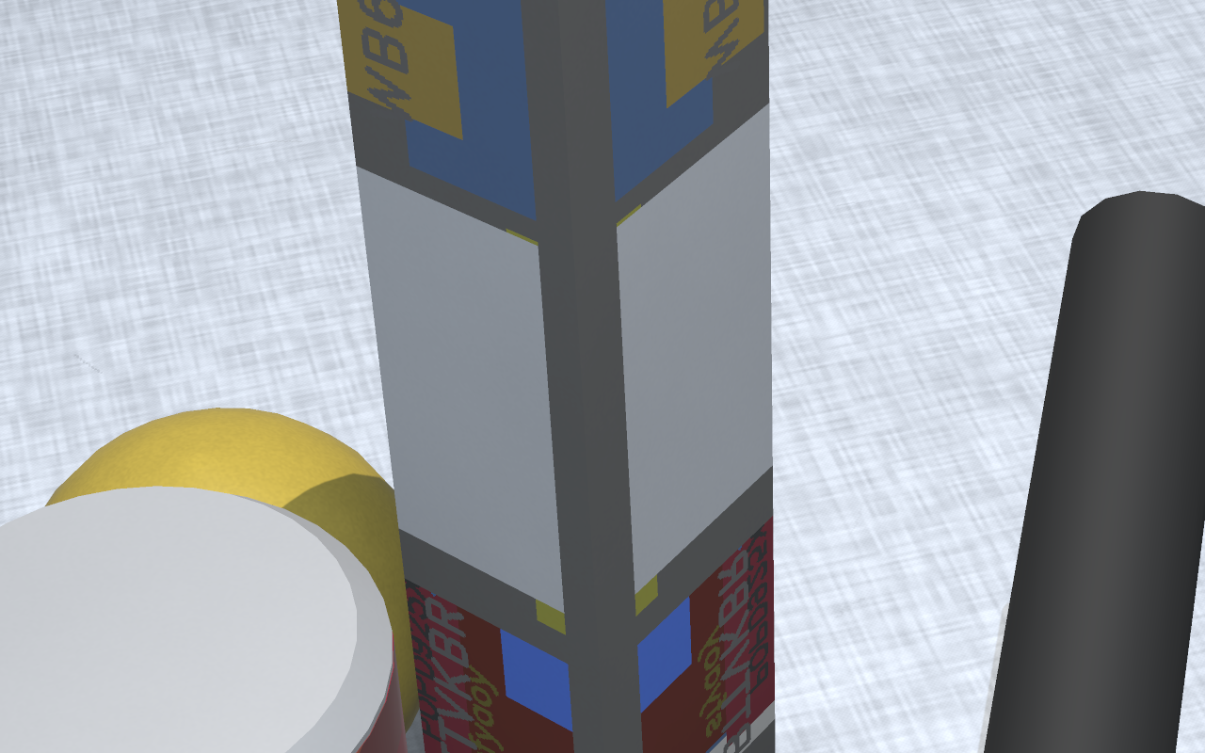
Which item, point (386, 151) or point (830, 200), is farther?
point (830, 200)

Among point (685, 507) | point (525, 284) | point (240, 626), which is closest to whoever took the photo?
point (240, 626)

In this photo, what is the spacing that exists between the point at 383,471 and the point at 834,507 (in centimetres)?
8.7

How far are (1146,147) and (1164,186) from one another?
0.048ft

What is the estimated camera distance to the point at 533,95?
386mm

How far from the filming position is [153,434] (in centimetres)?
48.5

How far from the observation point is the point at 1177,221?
391 millimetres

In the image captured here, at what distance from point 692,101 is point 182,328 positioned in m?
0.231

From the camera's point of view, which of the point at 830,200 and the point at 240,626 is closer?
the point at 240,626

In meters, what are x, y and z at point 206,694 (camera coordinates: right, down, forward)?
(-0.048, 0.038, 0.364)

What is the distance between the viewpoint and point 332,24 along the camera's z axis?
27.59 inches

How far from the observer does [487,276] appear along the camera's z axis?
0.413m

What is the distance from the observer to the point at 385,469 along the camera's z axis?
57.9cm

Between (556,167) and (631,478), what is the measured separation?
0.061 m

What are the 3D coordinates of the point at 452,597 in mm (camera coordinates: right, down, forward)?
(-23, 34, 463)

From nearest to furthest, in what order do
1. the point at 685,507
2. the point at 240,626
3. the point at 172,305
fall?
the point at 240,626, the point at 685,507, the point at 172,305

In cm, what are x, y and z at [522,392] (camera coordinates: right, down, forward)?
(-1.1, 0.2, 42.2)

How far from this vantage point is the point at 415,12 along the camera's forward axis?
0.392 m

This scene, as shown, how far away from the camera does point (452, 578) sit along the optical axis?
1.510ft

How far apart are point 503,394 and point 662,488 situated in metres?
0.032

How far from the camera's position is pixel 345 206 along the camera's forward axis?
64.5cm

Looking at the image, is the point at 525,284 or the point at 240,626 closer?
the point at 240,626

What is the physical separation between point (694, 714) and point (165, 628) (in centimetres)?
13.0
